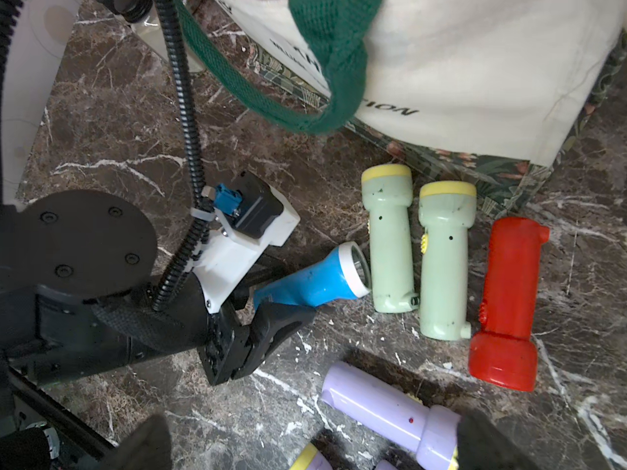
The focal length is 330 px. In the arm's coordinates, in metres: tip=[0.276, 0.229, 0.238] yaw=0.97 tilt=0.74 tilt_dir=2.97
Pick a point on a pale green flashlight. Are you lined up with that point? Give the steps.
Pale green flashlight: at (391, 250)
Spot straight below the gripper: (402, 351)
Offset right in the image ≈ 0.000 m
Offset up in the image ≈ 0.082 m
Image right, in the arm's axes = (cos(yaw), sin(yaw)) = (cos(0.97), sin(0.97)) = (0.565, 0.825)
Image up, in the arm's axes = (-sin(yaw), cos(yaw)) = (-0.825, 0.565)
Move = offset right * image right + offset up * image up = 0.000 * (0.565, 0.825) + 0.082 * (-0.825, 0.565) = (-0.068, 0.046) m
Goal = tip + move = (0.276, 0.229) + (-0.068, 0.046) = (0.208, 0.275) m
Length of the move = sqrt((-0.068)^2 + 0.046^2) = 0.082 m
Lined up (within 0.02 m)? 0.082 >= 0.02, so no
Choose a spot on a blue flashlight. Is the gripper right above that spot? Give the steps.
Blue flashlight: at (317, 278)
Spot straight below the gripper: (402, 351)
Offset right in the image ≈ -0.067 m
Offset up in the image ≈ 0.061 m
Image right, in the arm's axes = (cos(yaw), sin(yaw)) = (cos(0.97), sin(0.97)) = (0.565, 0.825)
Image up, in the arm's axes = (-sin(yaw), cos(yaw)) = (-0.825, 0.565)
Move = offset right * image right + offset up * image up = -0.067 * (0.565, 0.825) + 0.061 * (-0.825, 0.565) = (-0.088, -0.021) m
Goal = tip + move = (0.276, 0.229) + (-0.088, -0.021) = (0.188, 0.208) m
Length of the move = sqrt((-0.088)^2 + (-0.021)^2) = 0.090 m
Lined up (within 0.02 m)? 0.090 >= 0.02, so no
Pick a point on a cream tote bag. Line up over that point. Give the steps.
Cream tote bag: at (456, 51)
Spot straight below the gripper: (402, 351)
Offset right in the image ≈ 0.048 m
Offset up in the image ≈ 0.130 m
Image right, in the arm's axes = (cos(yaw), sin(yaw)) = (cos(0.97), sin(0.97)) = (0.565, 0.825)
Image up, in the arm's axes = (-sin(yaw), cos(yaw)) = (-0.825, 0.565)
Move = offset right * image right + offset up * image up = 0.048 * (0.565, 0.825) + 0.130 * (-0.825, 0.565) = (-0.080, 0.113) m
Goal = tip + move = (0.276, 0.229) + (-0.080, 0.113) = (0.196, 0.342) m
Length of the move = sqrt((-0.080)^2 + 0.113^2) = 0.138 m
Lined up before moving (within 0.02 m)? 0.138 >= 0.02, so no
